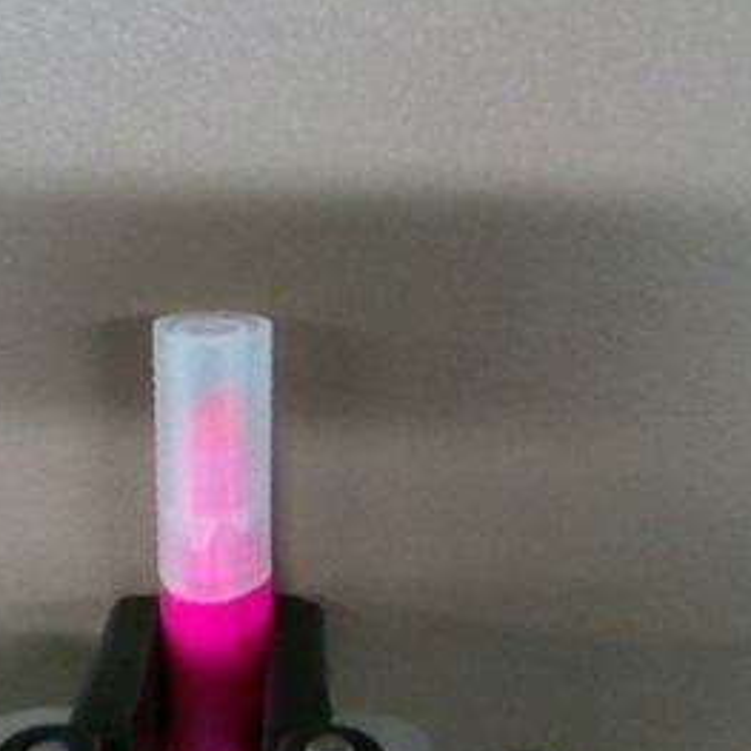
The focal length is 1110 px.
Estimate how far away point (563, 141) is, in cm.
14.4
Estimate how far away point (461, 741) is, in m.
0.156
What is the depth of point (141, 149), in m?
0.141
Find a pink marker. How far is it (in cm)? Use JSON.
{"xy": [212, 355], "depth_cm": 13.5}
